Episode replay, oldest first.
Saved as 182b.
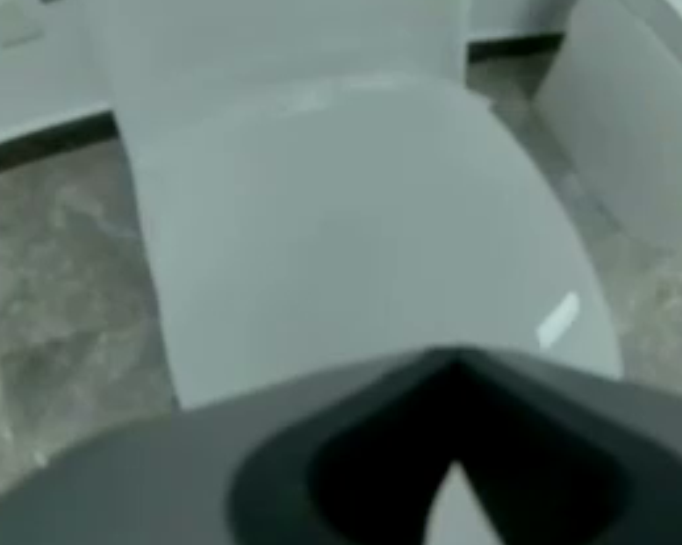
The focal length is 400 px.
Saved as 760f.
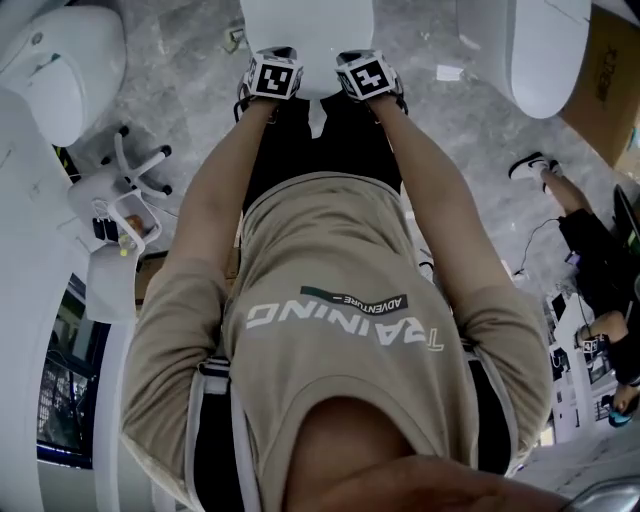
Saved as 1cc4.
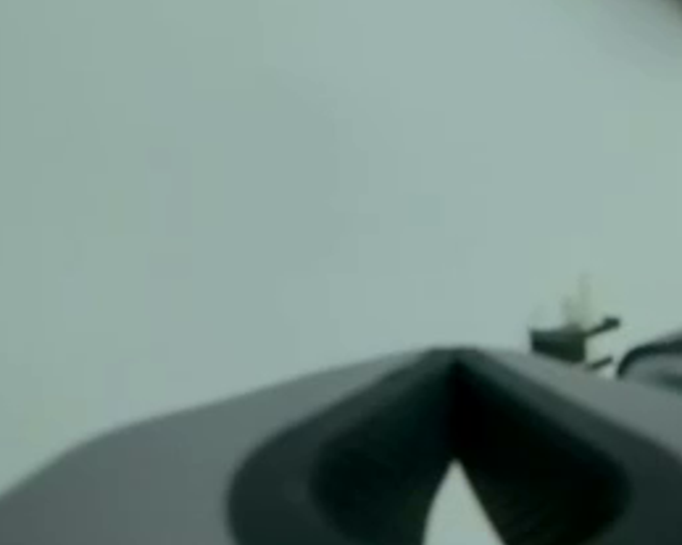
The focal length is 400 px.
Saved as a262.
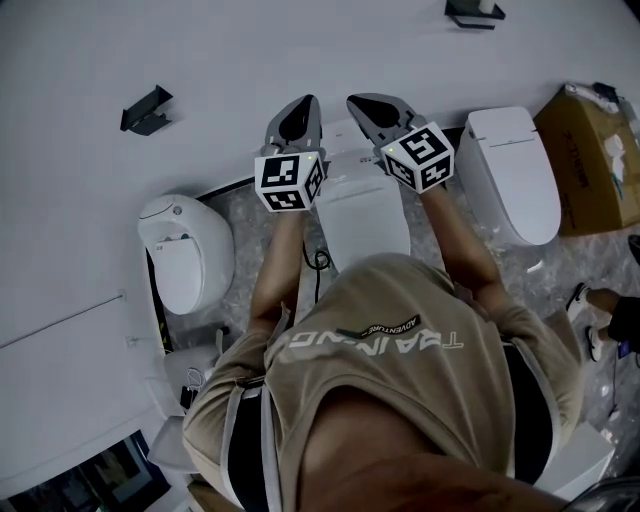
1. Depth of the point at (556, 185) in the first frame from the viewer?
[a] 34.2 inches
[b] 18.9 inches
[a] 34.2 inches
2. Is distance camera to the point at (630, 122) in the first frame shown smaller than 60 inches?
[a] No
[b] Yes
[b] Yes
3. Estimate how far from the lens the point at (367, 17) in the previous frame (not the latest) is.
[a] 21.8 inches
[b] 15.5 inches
[a] 21.8 inches
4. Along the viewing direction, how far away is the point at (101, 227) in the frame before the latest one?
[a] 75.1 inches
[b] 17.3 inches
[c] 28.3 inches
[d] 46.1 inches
[b] 17.3 inches
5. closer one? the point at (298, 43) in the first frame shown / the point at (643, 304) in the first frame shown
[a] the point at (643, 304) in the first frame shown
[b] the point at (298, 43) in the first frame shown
[b] the point at (298, 43) in the first frame shown
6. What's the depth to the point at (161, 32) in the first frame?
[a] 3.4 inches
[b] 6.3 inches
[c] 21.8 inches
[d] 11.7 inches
[d] 11.7 inches
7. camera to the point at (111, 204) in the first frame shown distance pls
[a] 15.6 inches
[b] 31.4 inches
[b] 31.4 inches
